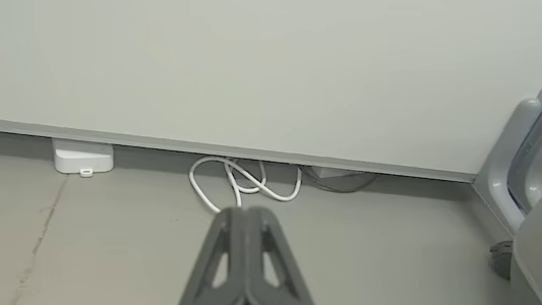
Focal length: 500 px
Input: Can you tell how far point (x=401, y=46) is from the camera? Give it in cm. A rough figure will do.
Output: 74 centimetres or so.
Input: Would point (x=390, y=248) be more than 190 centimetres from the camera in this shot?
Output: No
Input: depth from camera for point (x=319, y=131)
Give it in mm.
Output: It's about 815 millimetres away.
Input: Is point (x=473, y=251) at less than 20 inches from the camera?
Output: No
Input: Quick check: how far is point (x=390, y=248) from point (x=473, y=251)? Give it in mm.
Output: approx 154 millimetres
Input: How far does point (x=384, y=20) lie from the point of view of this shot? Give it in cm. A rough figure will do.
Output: Maybe 72 centimetres.
